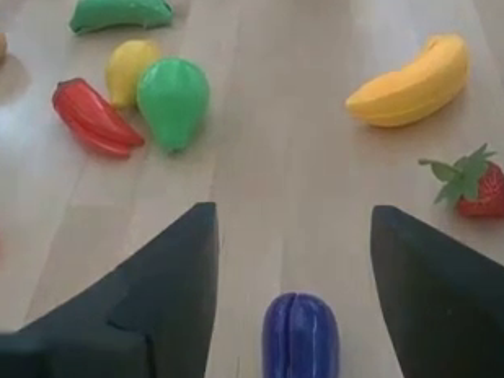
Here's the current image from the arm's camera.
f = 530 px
Q: Looking at this photo, what's the depth of the red pepper in centimetres? Just the number.
A: 37.0
Q: Checking: how far is the purple eggplant from my camera right now in centimetres? Just the number.
A: 22.2
Q: Tell me how wide the red pepper is. Answer in centimetres. Just the number.
A: 3.4
Q: Give the depth of the lemon relative to the camera. Answer in centimetres. Just the number.
A: 37.5
